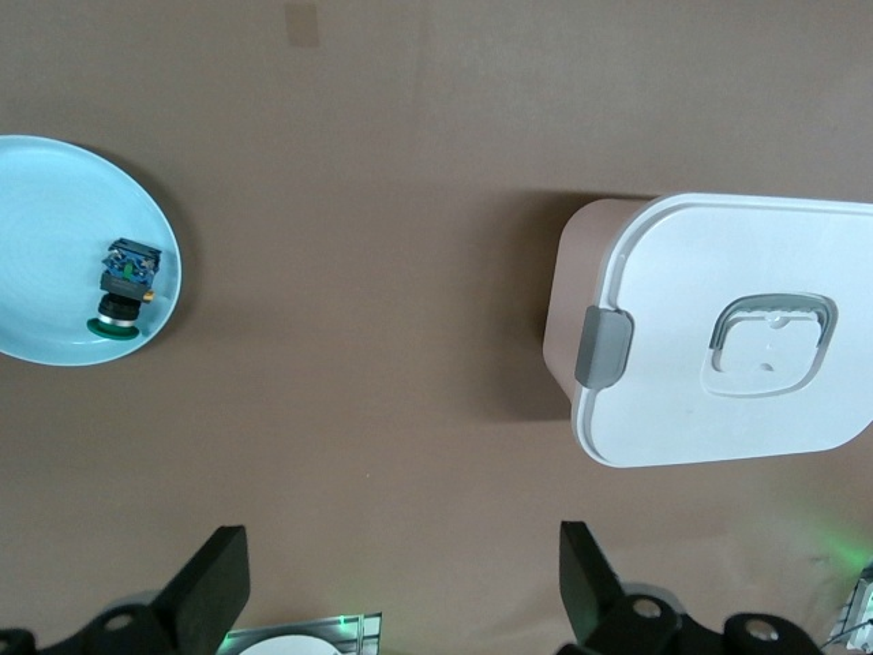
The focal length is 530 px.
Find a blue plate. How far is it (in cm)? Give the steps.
Pixel: (68, 204)
Edge pixels: (90, 153), (90, 363)
Size in the image = 363 − 153 = 210 px
Actual size ≈ 17.2 cm
Depth = focal length × actual size / size in the image = 530 × 17.2 / 210 = 43.4 cm
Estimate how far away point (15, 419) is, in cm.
46.5
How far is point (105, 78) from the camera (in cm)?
38.8
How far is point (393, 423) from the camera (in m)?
0.557
